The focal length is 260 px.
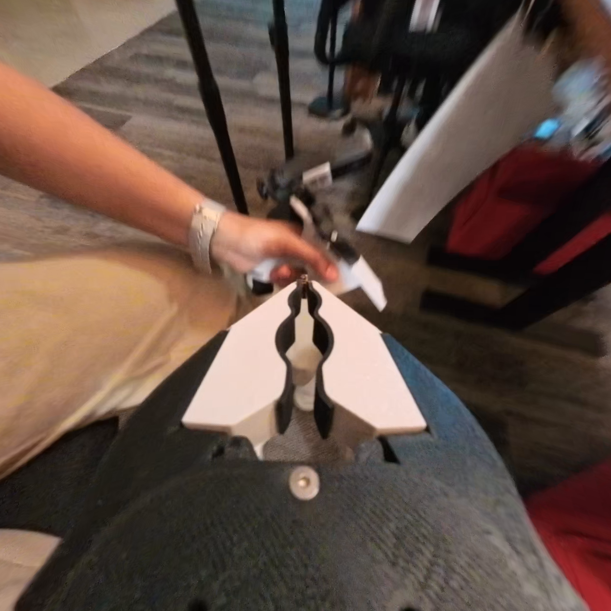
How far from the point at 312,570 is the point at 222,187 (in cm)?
136.2

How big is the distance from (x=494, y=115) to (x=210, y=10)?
10.313ft

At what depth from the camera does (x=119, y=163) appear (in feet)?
0.770

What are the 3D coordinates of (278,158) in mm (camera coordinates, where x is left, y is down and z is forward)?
(137, -760, 1322)

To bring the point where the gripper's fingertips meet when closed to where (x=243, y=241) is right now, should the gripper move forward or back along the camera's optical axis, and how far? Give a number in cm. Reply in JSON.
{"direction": "forward", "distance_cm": 10.5}

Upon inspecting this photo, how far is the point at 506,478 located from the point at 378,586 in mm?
36

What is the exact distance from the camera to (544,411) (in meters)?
0.747

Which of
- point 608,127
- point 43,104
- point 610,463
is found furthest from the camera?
point 608,127

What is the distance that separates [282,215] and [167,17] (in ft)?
10.902

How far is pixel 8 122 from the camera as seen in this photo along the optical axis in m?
0.203

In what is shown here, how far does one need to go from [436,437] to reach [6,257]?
1.577 metres

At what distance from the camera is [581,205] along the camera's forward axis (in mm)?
665

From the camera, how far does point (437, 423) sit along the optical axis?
0.213ft

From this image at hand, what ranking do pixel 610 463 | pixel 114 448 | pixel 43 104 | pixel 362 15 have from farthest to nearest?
pixel 362 15 > pixel 610 463 > pixel 43 104 > pixel 114 448

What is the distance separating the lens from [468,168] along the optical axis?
665 millimetres

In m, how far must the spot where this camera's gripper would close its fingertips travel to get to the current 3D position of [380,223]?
0.691

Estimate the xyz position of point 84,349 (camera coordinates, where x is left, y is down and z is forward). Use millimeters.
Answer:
(213, 42, 246)

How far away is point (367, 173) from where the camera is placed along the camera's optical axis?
1.251m

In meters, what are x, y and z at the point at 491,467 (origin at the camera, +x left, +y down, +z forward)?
(-0.041, 0.035, 0.056)

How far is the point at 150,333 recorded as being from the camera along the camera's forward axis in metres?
0.271

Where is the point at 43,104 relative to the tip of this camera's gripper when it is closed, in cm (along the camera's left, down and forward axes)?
(21.8, -15.3, 6.0)

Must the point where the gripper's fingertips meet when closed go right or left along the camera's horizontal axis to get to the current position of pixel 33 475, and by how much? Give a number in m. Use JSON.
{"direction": "left", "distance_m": 0.260}

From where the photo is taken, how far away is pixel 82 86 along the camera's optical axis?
65.94 inches

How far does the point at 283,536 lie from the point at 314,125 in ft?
5.738

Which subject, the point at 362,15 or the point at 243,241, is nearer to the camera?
the point at 243,241

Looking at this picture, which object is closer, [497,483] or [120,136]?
[497,483]
